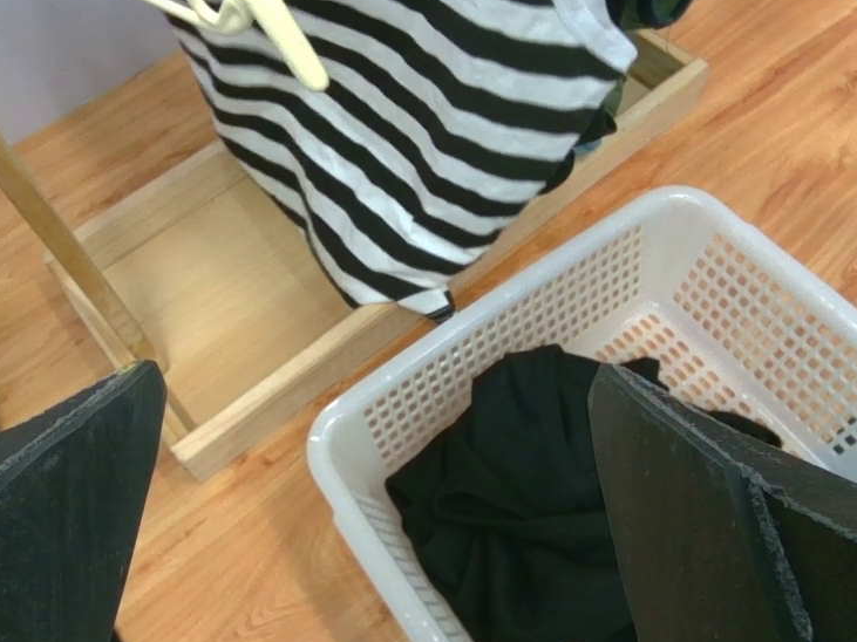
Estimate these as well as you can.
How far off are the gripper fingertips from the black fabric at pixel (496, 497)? about 35.9 cm
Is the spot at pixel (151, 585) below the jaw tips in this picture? yes
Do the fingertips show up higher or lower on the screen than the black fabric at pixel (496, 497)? higher
